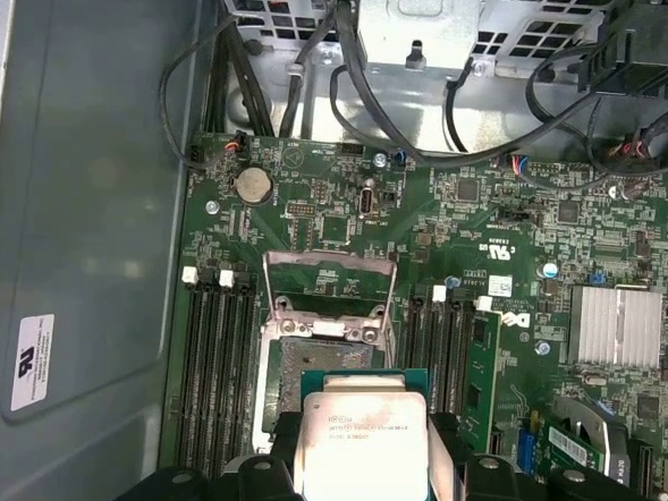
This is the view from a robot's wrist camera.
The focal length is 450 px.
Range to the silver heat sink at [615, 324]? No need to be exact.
9 inches
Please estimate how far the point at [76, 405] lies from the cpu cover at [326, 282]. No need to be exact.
5 inches
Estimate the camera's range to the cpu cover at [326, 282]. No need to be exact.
10 inches
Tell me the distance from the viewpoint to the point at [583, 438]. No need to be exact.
8 inches
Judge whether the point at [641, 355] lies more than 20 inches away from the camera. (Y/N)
N
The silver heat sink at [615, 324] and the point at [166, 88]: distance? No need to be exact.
11 inches
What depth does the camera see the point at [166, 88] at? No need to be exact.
9 inches
